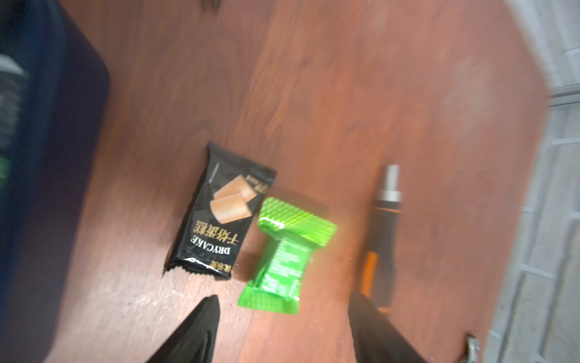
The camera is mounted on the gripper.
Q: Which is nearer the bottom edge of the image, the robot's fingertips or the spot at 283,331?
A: The spot at 283,331 is closer to the bottom edge than the robot's fingertips.
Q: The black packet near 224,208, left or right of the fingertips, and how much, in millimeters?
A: Looks like 42 mm left.
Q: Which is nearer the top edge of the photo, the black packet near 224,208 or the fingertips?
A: The black packet near 224,208 is nearer the top of the photo than the fingertips.
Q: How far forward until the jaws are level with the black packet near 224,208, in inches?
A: 2.1 in along the approach axis.
